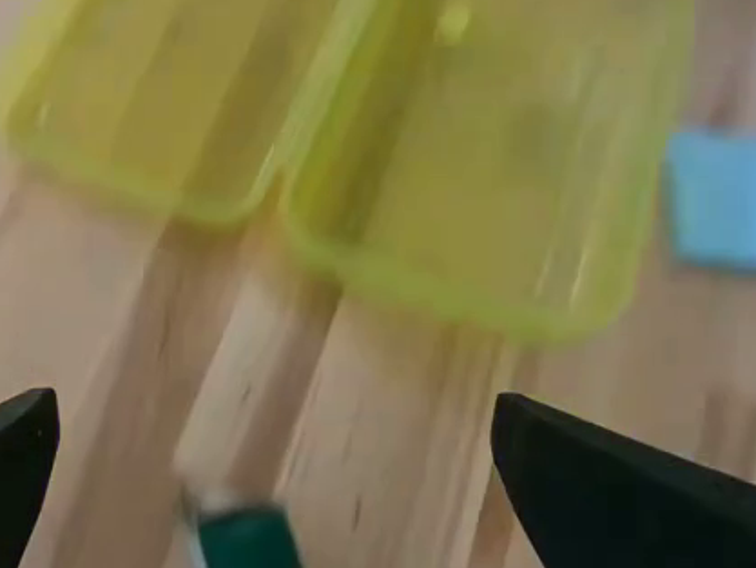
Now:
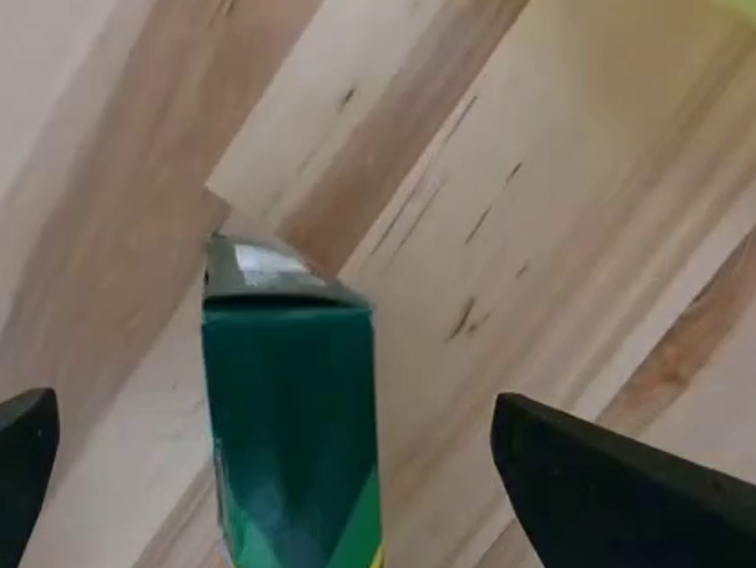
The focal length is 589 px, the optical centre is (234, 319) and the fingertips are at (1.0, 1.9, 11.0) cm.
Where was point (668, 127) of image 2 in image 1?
[431, 380]
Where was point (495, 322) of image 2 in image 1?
[379, 509]
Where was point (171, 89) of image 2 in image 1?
[137, 413]
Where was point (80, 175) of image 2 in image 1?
[89, 470]
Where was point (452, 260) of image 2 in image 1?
[338, 475]
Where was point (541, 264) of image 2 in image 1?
[394, 467]
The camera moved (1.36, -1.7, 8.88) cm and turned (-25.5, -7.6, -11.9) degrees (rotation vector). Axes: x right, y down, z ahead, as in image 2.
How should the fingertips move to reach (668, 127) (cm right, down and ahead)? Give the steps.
Same point in image 1: (431, 380)
Lens distortion: small
With the camera's turn undone = (431, 380) rotated by (25.5, 7.6, 11.9) degrees = (543, 161)
Parallax in x = 543 - 668 = -125 px
Pixels from centre = 543 - 234 = 309 px
Depth = (focal length × move right - pixels from centre × move ahead) / parallax = (589 × 1.36 - 309 × 8.88) / (-125) = (801.04 - 2743.92) / (-125) = -1942.88 / (-125) = 15.5 cm
Right of the camera ≈ 11.6 cm
Down from the camera ≈ -5.1 cm
Offset = (right, down, depth) - fingertips = (11.6, -5.1, 15.5) - (1.0, 1.9, 11.0) = (10.6, -7.0, 4.5) cm
If I closed now, would that point be between the fingertips? no
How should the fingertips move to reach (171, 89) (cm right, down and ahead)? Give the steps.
Same point in image 1: (137, 413)
Lens distortion: small
With the camera's turn undone = (137, 413) rotated by (25.5, 7.6, 11.9) degrees = (225, 133)
Parallax in x = 225 - 171 = 54 px
Pixels from centre = 225 - 234 = -9 px
Depth = (focal length × move right - pixels from centre × move ahead) / parallax = (589 × 1.36 - (-9) × 8.88) / 54 = (801.04 - (-79.92)) / 54 = 880.96 / 54 = 16.3 cm
Right of the camera = (x - centre x) × depth / focal length = (171 - 234) × 16.3 / 589 = -1.7 cm
Down from the camera = (y - centre y) × depth / focal length = (89 - 319) × 16.3 / 589 = -6.4 cm
Offset = (right, down, depth) - fingertips = (-1.7, -6.4, 16.3) - (1.0, 1.9, 11.0) = (-2.7, -8.3, 5.3) cm
If I closed now, would that point be between the fingertips? no
